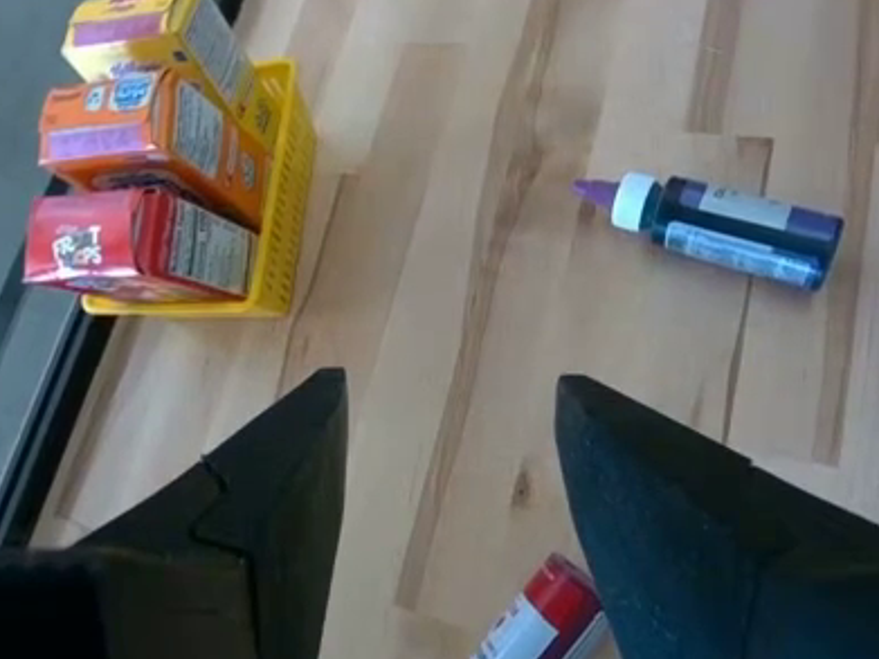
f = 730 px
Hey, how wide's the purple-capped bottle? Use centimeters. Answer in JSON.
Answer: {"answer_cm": 3.3}
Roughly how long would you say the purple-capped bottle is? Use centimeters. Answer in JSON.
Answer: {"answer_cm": 11.7}
